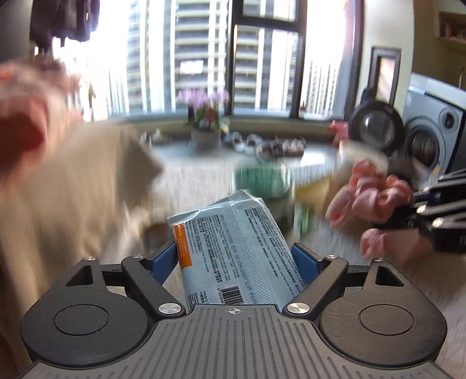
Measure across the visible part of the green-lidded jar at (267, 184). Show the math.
Actual size ≈ 7.5 cm
Endpoints: (244, 165), (294, 208)
Size in pixels = √((294 - 244)² + (208 - 165)²) = 66 px
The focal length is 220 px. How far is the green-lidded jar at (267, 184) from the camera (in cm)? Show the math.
Distance from the camera = focal length · actual size / size in pixels = 220 · 7.5 / 66 = 25.0 cm
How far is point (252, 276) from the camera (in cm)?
11.8
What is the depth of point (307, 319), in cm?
5.9
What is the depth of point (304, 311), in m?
0.060
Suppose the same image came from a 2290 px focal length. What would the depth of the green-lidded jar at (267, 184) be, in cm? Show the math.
Distance from the camera = focal length · actual size / size in pixels = 2290 · 7.5 / 66 = 260.2 cm
